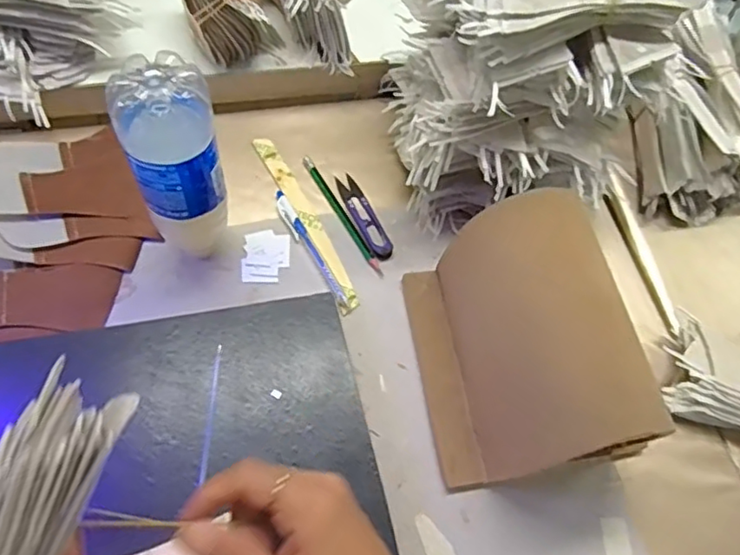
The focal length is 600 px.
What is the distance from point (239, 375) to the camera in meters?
0.47

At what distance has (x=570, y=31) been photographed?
0.45m

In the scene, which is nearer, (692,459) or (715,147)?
(692,459)

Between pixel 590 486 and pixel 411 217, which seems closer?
pixel 590 486

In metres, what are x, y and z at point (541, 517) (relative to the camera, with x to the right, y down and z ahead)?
(0.131, 0.184, 0.469)

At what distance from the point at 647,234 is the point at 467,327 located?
0.24 meters

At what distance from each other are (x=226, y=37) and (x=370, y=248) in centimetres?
25.0

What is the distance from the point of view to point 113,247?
20.80 inches

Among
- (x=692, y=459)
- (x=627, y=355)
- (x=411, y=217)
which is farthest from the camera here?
(x=411, y=217)

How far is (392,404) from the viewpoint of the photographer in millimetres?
492

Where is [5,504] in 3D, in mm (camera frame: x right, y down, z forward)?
(-137, 86, 219)

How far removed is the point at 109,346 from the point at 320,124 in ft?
1.00

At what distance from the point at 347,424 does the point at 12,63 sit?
1.492ft

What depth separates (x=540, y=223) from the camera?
435 mm

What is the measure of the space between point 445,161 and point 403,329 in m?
0.15

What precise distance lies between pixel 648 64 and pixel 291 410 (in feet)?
1.23

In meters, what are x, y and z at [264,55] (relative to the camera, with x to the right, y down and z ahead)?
(-0.109, -0.227, 0.610)

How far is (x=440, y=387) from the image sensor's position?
1.649 ft

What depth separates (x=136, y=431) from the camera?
0.44 m

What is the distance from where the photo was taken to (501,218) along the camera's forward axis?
45.3 cm

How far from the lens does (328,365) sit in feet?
1.58

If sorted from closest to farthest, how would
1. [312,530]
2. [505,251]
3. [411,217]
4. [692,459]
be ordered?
1. [312,530]
2. [505,251]
3. [692,459]
4. [411,217]

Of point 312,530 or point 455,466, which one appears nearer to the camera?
point 312,530
